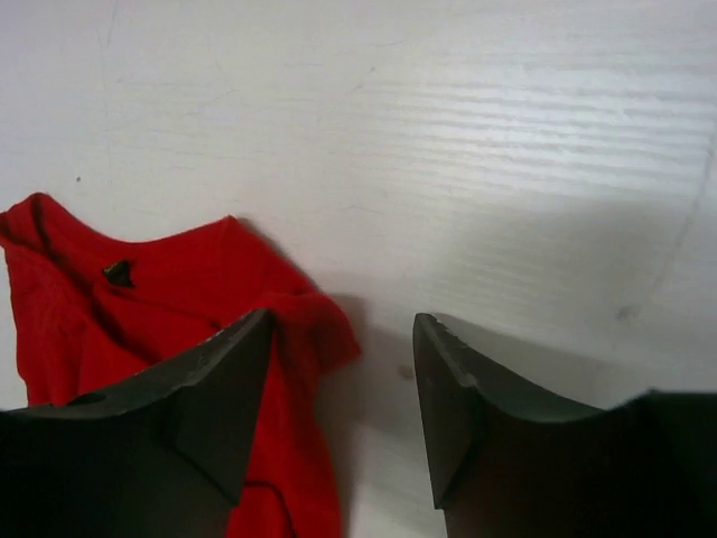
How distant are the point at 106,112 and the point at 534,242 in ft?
0.69

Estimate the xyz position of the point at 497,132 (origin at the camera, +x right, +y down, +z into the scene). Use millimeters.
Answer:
(43, -44, 134)

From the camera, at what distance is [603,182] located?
0.402 ft

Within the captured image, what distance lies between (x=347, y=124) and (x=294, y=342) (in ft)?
0.26

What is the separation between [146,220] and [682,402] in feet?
0.73

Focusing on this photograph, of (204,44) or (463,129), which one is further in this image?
(204,44)

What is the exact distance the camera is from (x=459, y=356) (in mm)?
104

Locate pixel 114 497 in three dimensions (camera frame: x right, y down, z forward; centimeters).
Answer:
(-3.4, 3.1, 6.1)

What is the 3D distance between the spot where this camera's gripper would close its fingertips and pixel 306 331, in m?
0.02

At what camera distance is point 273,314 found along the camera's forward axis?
15.6cm

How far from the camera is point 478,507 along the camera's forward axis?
77mm

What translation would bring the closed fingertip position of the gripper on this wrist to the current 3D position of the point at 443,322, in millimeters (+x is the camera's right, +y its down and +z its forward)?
(35, -1, 1)

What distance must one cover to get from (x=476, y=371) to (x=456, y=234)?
0.200 feet

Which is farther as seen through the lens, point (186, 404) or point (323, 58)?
point (323, 58)

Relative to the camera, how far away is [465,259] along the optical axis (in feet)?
0.47

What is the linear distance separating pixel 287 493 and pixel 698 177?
0.17m

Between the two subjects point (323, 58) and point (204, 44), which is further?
point (204, 44)

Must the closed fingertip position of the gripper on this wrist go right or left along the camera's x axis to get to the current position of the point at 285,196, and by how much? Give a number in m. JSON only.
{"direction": "left", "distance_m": 0.023}

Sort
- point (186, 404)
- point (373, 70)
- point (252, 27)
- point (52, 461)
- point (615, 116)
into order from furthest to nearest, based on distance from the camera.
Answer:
point (252, 27) > point (373, 70) > point (615, 116) > point (186, 404) > point (52, 461)

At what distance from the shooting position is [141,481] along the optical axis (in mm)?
65

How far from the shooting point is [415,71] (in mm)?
143

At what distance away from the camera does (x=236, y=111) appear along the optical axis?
179 millimetres

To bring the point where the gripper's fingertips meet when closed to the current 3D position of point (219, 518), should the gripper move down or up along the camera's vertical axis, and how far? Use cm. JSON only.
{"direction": "down", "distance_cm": 3.9}

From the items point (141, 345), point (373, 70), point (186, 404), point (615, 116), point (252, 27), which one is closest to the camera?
point (186, 404)

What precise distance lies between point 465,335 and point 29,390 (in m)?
0.29

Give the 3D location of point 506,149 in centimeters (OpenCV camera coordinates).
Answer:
(4.5, -3.8, 13.3)

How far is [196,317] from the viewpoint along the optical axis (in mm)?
201
